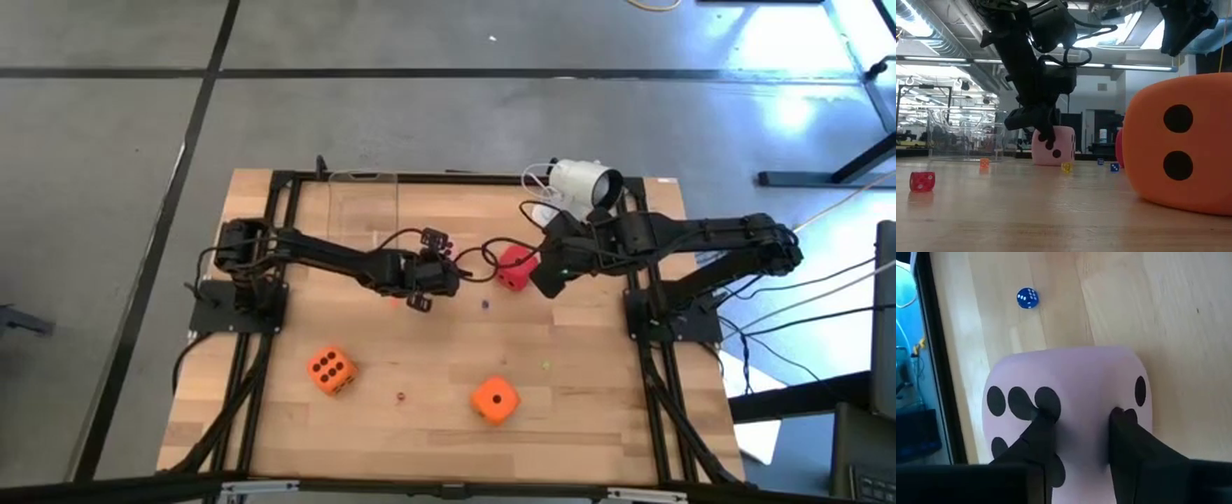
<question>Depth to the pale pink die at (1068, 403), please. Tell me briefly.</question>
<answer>Looks like 9.3 centimetres.</answer>
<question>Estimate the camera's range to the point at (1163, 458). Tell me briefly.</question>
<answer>About 6.3 centimetres.</answer>
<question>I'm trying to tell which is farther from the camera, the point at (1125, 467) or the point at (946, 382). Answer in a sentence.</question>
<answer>The point at (946, 382) sits farther back.</answer>
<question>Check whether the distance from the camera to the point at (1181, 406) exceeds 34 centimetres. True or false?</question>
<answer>false</answer>
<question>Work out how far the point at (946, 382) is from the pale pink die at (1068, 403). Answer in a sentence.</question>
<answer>It comes to 25.7 centimetres.</answer>
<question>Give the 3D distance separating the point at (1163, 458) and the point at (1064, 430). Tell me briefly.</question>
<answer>Approximately 4.0 centimetres.</answer>
